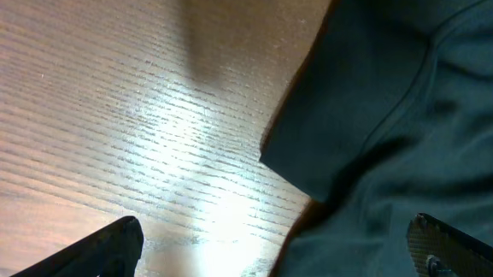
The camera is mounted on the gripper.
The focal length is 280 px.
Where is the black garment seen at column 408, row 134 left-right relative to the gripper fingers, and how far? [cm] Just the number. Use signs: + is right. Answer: 9.5
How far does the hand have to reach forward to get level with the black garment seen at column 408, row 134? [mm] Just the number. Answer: 104
